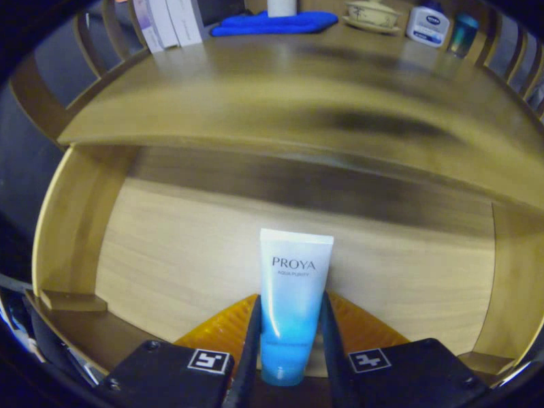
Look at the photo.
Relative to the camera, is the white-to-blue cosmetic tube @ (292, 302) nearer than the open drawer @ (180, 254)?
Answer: yep
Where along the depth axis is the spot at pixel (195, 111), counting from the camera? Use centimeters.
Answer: Around 11 centimeters.
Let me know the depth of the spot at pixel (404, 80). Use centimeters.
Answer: Close to 12 centimeters.
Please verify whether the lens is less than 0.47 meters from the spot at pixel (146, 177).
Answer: yep
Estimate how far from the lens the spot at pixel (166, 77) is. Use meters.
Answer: Approximately 0.15 meters.
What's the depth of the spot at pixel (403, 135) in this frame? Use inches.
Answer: It's about 4 inches away.
